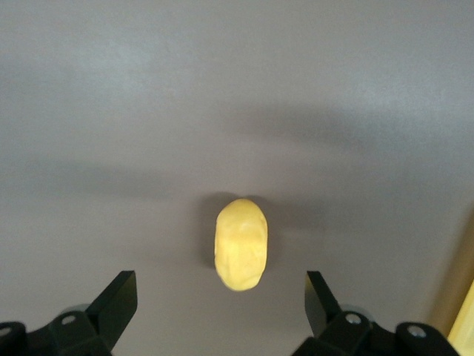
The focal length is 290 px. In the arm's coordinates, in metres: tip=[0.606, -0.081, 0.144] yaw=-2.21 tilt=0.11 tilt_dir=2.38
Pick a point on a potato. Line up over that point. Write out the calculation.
Potato: at (241, 225)
Where the gripper would land: (228, 230)
Offset right in the image ≈ 0.010 m
Offset up in the image ≈ 0.003 m
Image right, in the arm's axes = (cos(yaw), sin(yaw)) = (cos(-2.21), sin(-2.21)) = (-0.597, -0.803)
Image up, in the arm's axes = (-sin(yaw), cos(yaw)) = (0.803, -0.597)
Move = offset right × image right + offset up × image up = 0.010 × (-0.597, -0.803) + 0.003 × (0.803, -0.597) = (-0.004, -0.010) m
Target = tip + move = (0.606, -0.081) + (-0.004, -0.010) = (0.602, -0.091) m
Distance to move = √((-0.004)² + (-0.010)²) = 0.011 m
Lined up before moving (within 0.02 m)? 0.011 < 0.02, so yes
